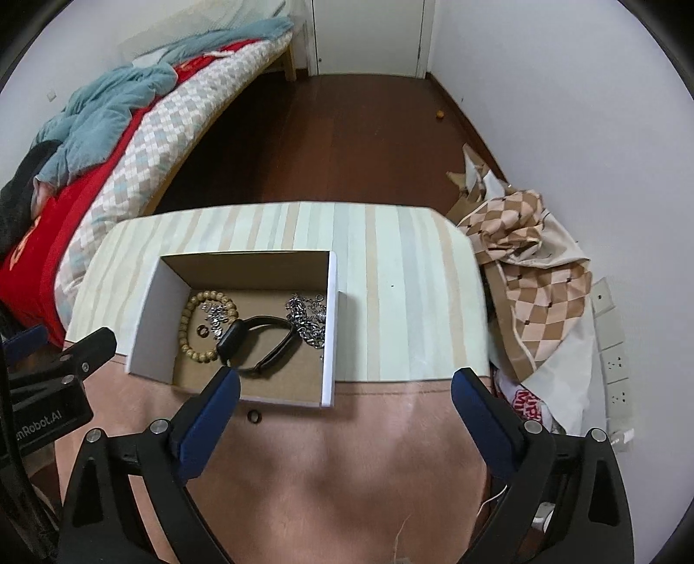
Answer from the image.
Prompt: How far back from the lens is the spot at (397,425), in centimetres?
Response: Depth: 21.8cm.

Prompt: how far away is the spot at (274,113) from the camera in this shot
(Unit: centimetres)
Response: 129.1cm from the camera.

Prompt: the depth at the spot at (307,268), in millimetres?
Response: 236mm or so.

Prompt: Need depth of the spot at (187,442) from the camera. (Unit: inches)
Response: The spot at (187,442) sits about 2.5in away.

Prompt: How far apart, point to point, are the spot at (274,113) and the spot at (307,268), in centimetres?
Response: About 154.6cm apart.

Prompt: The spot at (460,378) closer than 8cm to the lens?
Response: no

